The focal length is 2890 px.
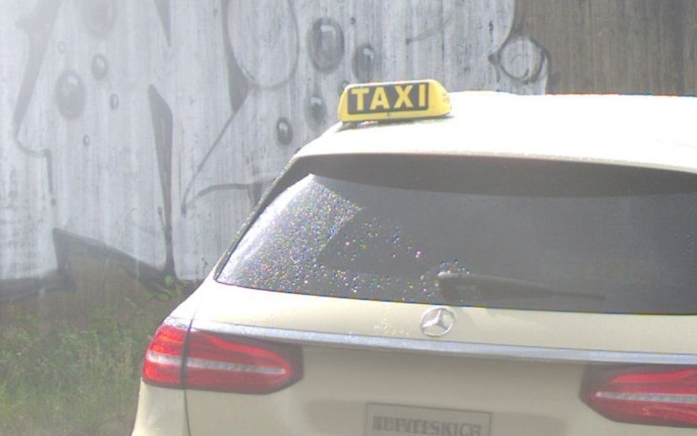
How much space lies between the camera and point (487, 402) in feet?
21.0

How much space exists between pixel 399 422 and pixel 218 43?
929cm

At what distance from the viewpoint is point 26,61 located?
14.4 metres

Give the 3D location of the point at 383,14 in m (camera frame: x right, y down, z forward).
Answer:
(0.20, -1.16, 16.69)

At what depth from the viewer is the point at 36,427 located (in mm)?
11922

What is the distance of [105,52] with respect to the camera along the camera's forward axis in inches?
586

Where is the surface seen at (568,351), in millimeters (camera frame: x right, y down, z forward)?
(477, 288, 6310)

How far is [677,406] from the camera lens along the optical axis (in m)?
6.22

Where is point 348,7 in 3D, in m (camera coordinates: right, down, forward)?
(0.00, -1.19, 16.42)

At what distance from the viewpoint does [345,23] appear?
16382 mm

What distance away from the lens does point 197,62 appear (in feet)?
50.7

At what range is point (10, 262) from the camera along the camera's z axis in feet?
46.8

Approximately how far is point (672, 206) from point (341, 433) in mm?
901

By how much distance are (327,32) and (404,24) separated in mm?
651

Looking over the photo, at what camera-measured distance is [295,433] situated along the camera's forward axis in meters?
6.56

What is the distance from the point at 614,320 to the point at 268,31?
9.77 metres

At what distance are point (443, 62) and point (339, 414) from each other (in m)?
10.6
